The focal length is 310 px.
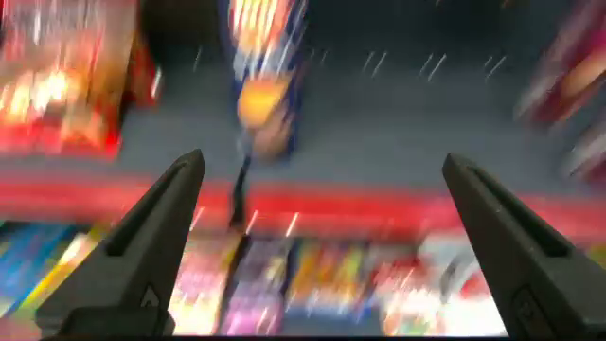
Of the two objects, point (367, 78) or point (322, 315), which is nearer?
point (367, 78)

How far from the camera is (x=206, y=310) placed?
602mm

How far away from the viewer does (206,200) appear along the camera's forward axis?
32.0 cm

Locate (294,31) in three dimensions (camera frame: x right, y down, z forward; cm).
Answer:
(-0.6, -11.9, 25.5)

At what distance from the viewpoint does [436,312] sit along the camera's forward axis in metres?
0.602

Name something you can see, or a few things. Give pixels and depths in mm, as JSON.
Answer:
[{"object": "blue can", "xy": [265, 77], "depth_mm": 277}]

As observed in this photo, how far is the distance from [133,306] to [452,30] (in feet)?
1.833

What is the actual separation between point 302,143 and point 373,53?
265 millimetres

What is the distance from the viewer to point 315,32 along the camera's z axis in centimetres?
49.7

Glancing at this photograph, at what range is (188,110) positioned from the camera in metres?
0.398

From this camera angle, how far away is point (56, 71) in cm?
35.1

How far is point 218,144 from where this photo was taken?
34.6 centimetres

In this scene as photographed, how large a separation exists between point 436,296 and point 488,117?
0.381 m

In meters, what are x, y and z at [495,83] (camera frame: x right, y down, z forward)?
(0.290, -0.138, 0.460)

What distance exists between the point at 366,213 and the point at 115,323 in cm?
27.1

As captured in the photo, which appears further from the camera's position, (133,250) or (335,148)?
(335,148)

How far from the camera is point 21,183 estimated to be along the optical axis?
1.090ft

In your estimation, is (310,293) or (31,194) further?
(310,293)
